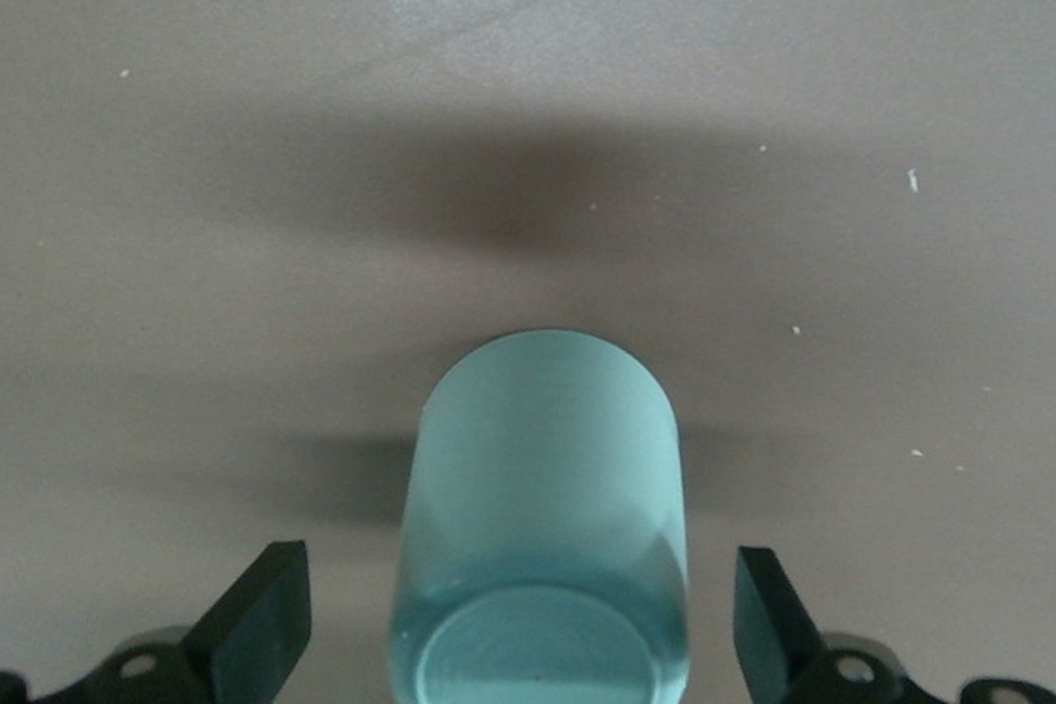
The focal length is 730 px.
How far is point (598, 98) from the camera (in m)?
0.178
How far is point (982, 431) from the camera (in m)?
0.208
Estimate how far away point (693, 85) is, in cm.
17.7
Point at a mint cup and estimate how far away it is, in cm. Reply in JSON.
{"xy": [538, 626], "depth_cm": 12.5}
